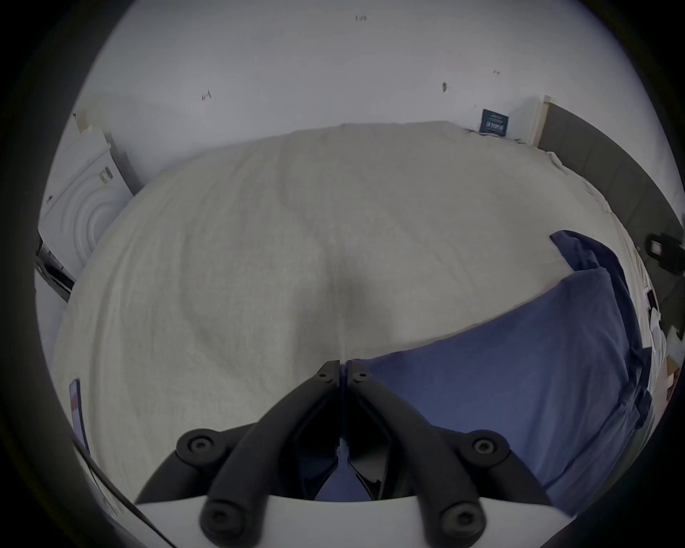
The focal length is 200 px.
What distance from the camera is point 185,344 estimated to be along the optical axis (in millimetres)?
172

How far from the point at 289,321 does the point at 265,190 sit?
261 millimetres

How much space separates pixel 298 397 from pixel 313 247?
18.3cm

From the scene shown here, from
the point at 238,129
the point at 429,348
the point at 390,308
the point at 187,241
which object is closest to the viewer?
the point at 429,348

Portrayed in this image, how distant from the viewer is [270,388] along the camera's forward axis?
0.492ft

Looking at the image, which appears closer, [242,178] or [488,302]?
[488,302]

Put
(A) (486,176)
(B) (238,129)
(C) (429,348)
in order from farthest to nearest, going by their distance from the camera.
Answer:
(B) (238,129)
(A) (486,176)
(C) (429,348)

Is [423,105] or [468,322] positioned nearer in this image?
[468,322]

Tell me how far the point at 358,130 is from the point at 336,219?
48.2 centimetres

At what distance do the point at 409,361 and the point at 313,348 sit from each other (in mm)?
84

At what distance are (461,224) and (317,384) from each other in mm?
269

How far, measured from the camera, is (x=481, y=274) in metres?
0.20

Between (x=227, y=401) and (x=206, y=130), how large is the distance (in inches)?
40.20

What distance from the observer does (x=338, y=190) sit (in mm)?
305

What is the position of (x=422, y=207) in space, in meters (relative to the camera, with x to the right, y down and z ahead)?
(0.116, -0.098, 0.270)

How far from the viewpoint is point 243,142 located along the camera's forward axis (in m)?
0.69

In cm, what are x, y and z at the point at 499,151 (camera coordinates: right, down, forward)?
(51.1, -40.4, 44.7)

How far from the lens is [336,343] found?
0.17 m

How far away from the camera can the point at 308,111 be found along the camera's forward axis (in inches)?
24.89

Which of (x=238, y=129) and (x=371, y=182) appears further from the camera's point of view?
(x=238, y=129)

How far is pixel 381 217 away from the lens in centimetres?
25.9

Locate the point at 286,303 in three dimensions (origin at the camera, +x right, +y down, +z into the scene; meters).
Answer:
(-0.057, 0.029, 0.196)

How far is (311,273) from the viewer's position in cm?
21.5
